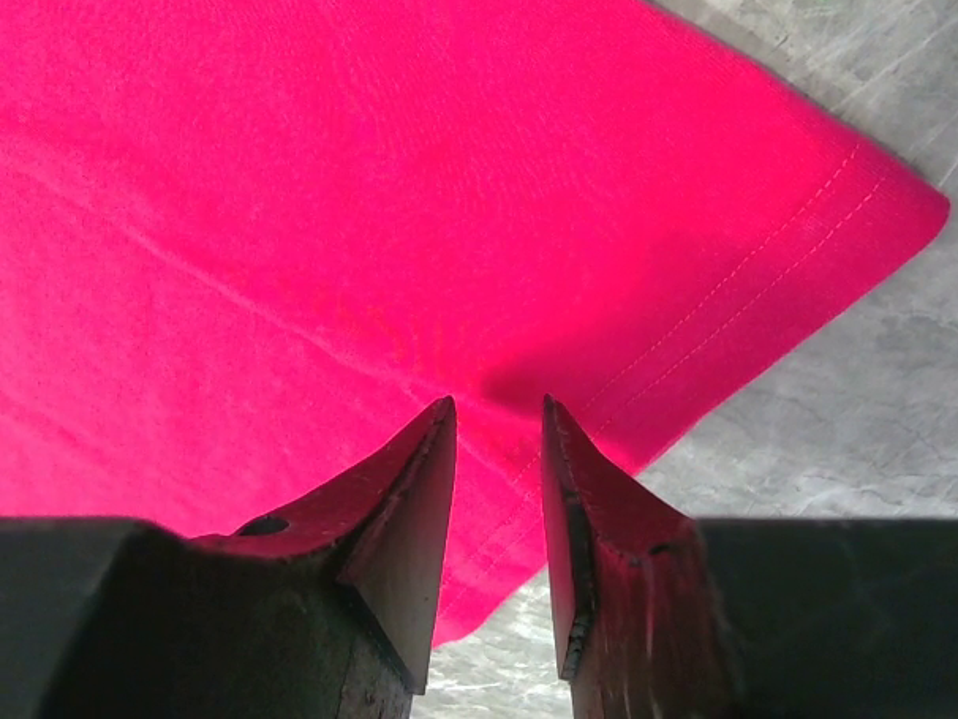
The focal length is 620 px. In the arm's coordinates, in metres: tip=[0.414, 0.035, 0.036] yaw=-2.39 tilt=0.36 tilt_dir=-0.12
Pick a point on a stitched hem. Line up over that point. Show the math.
Stitched hem: at (743, 293)
Where the gripper would land: (518, 360)
Offset right in the picture ≈ 0.052 m
Offset up in the picture ≈ 0.028 m
Picture right, in the arm's axes = (cos(yaw), sin(yaw)) = (cos(-2.39), sin(-2.39)) = (-0.731, -0.683)
Picture up, in the arm's axes = (-sin(yaw), cos(yaw)) = (0.683, -0.731)
Move = offset right * picture right + offset up * picture up = 0.052 * (-0.731, -0.683) + 0.028 * (0.683, -0.731) = (-0.019, -0.056) m
Goal = tip + move = (0.414, 0.035) + (-0.019, -0.056) = (0.395, -0.021) m
Distance to move = sqrt((-0.019)^2 + (-0.056)^2) = 0.059 m
Lined up before the move (within 0.02 m)? 0.059 >= 0.02, so no
